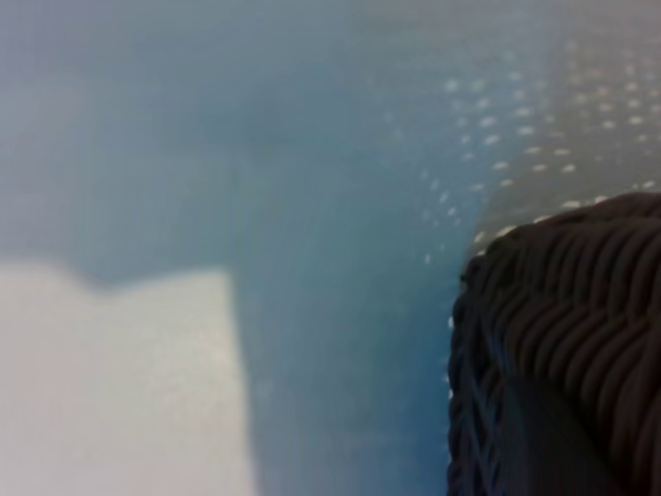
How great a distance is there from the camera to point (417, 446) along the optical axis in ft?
0.484

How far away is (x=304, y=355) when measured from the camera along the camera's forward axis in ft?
0.415
